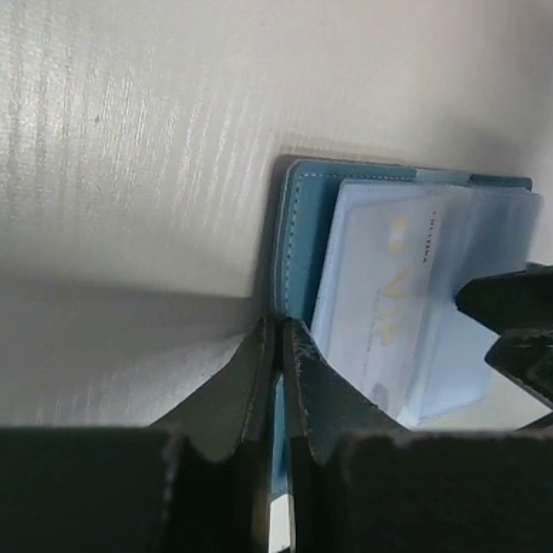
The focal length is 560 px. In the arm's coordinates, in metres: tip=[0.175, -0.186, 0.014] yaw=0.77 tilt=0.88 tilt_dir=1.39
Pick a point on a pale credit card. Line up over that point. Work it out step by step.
Pale credit card: pixel (390, 238)
Where the gripper would land: (250, 323)
Error right in the image: about 0.053 m
Error up in the image: about 0.013 m
Image right, in the arm's axes = (cos(yaw), sin(yaw)) = (cos(0.77), sin(0.77)) = (0.718, 0.696)
Image up, in the arm's axes = (-sin(yaw), cos(yaw)) = (-0.696, 0.718)
Move = error right * image right + error up * image up = 0.053 * (0.718, 0.696) + 0.013 * (-0.696, 0.718) = (0.029, 0.046) m
New position = tip + move = (0.175, -0.186) + (0.029, 0.046) = (0.204, -0.140) m
Length of the move = sqrt(0.029^2 + 0.046^2) = 0.054 m
Lined up already (within 0.02 m)? 0.054 >= 0.02, so no
